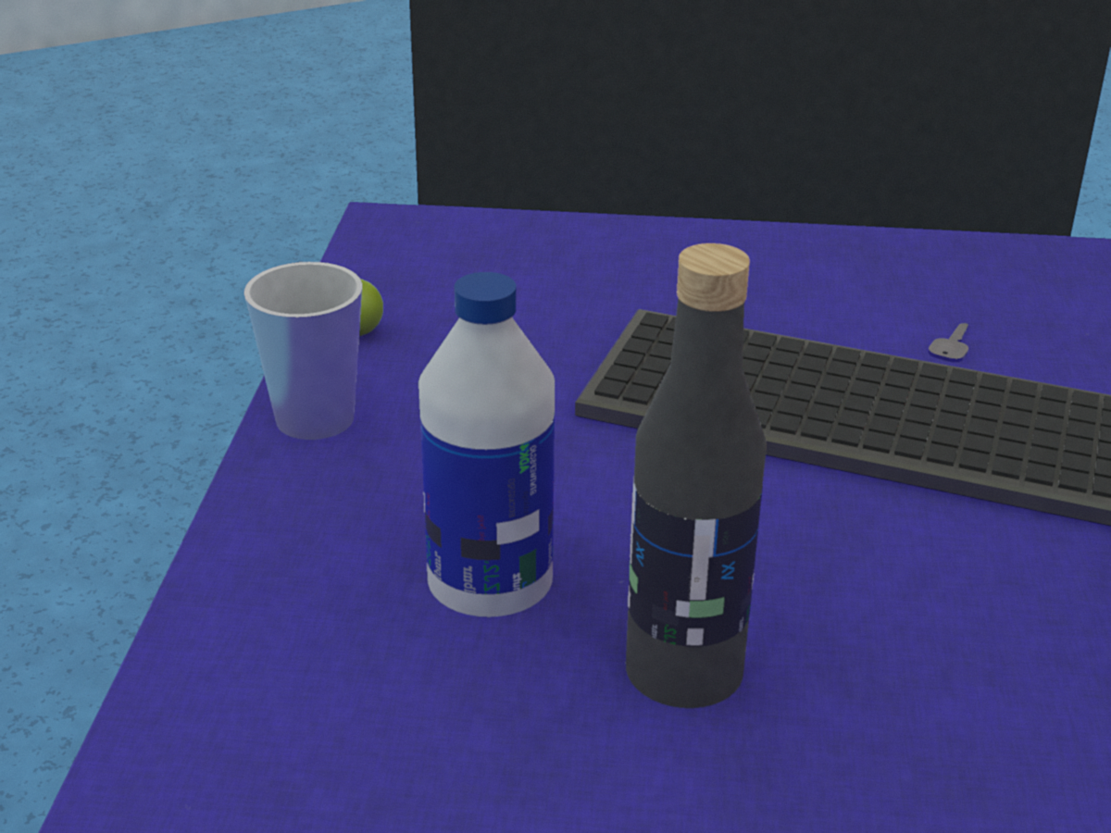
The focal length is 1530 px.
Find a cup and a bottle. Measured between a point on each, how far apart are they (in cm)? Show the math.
Cup: at (307, 344), depth ≈ 90.3 cm
Bottle: at (697, 497), depth ≈ 68.2 cm
Offset in the image plane ≈ 22.4 cm
Depth offset = 90.3 - 68.2 = 22.1 cm
Straight-line distance = sqrt(offset in the image plane^2 + depth offset^2) = sqrt(22.4^2 + 22.1^2) = 31.5 cm
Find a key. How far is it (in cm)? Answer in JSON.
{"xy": [950, 346], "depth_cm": 104.7}
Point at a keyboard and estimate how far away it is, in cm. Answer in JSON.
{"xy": [892, 417], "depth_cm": 94.7}
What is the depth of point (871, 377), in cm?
98.5
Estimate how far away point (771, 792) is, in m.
0.705
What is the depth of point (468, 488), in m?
0.764
